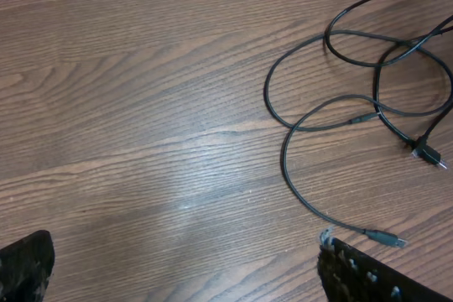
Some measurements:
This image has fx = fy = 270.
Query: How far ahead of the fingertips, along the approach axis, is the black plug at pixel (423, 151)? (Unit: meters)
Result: About 0.241 meters
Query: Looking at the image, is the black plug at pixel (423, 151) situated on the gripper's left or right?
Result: Right
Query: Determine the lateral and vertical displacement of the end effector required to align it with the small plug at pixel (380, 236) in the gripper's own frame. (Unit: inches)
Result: Right 9.0 inches; down 6.4 inches
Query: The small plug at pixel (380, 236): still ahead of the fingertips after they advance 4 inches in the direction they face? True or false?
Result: True
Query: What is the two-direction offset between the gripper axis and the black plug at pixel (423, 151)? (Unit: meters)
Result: Right 0.299 meters; down 0.080 meters
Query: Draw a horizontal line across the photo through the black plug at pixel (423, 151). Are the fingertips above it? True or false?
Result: False
